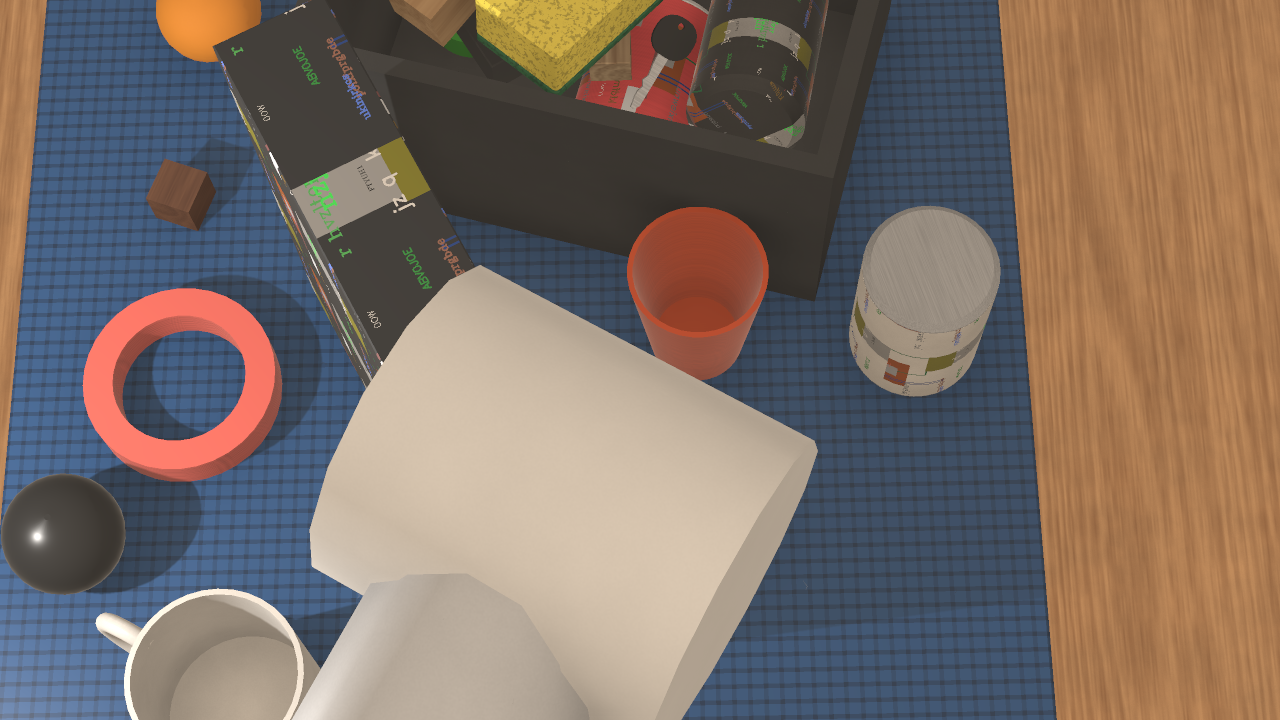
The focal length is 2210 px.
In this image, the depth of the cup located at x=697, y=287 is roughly 128 cm.
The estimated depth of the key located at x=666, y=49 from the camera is 125 cm.
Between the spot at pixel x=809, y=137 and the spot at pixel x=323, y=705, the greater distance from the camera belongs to the spot at pixel x=809, y=137.
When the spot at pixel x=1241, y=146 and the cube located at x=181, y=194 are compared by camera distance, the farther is the spot at pixel x=1241, y=146.
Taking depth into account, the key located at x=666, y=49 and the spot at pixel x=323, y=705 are 70 cm apart.
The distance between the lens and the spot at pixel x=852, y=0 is 134 cm.
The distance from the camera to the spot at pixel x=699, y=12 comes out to 129 cm.
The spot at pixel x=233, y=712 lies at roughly 121 cm from the camera.
